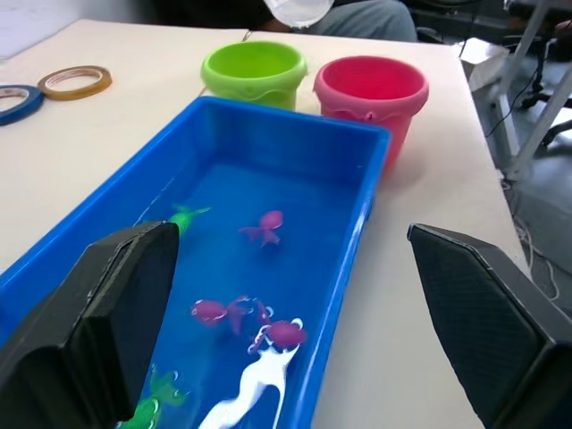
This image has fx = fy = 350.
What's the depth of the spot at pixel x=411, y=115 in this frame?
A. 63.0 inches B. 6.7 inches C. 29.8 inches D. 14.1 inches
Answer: D
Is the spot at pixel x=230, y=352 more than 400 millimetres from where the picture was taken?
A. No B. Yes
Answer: A
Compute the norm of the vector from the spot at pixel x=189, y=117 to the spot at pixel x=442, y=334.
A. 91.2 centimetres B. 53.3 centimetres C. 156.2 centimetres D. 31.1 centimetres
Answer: D
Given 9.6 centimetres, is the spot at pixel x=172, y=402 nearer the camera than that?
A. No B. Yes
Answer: A
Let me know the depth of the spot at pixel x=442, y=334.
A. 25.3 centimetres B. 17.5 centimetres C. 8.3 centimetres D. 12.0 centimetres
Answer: C
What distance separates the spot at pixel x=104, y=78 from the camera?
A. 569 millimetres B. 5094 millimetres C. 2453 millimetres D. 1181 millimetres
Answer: A
